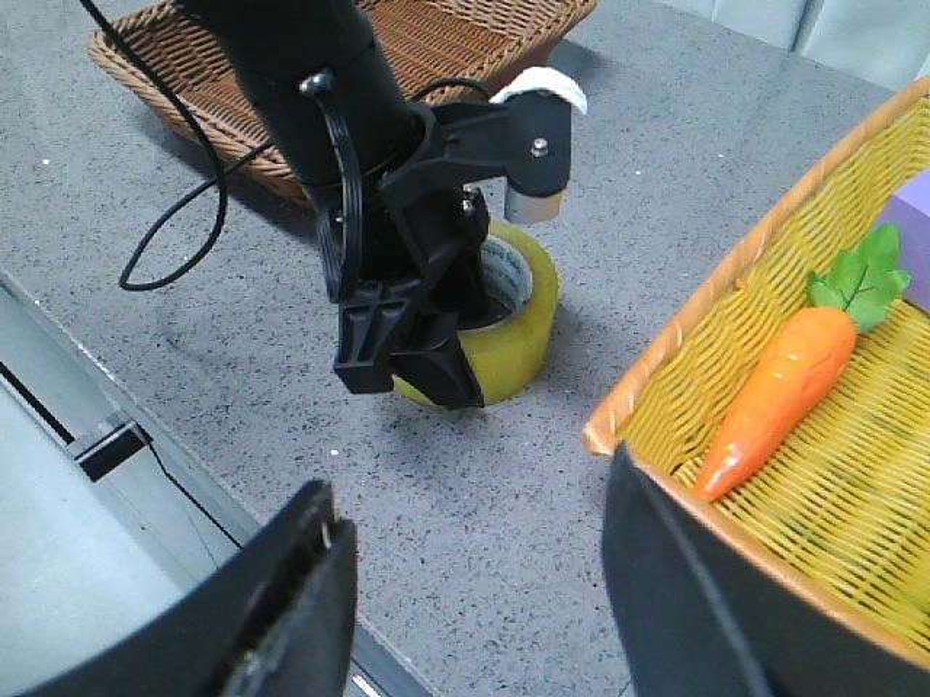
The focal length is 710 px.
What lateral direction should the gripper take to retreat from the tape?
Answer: left
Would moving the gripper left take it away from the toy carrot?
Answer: yes
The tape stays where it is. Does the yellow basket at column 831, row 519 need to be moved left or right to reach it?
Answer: left
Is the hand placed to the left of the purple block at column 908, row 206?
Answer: yes
